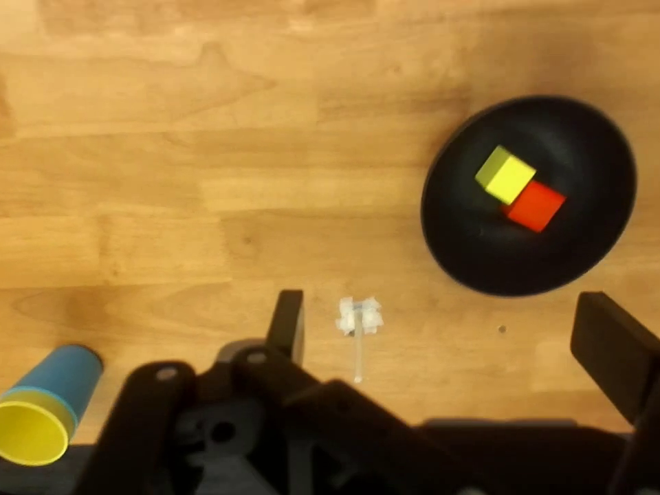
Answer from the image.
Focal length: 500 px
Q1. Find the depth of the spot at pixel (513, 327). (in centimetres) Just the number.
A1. 53.1

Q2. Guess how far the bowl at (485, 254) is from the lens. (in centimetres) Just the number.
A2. 46.9

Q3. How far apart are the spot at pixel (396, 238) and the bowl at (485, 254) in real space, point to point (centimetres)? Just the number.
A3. 8.5

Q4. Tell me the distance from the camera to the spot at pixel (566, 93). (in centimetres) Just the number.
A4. 42.5

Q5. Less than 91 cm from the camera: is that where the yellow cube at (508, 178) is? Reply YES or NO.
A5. YES

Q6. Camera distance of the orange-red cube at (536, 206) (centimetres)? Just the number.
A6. 43.5

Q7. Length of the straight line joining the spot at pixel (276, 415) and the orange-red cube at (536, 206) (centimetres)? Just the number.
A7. 39.1

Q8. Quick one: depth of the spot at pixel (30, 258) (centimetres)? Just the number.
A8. 51.8

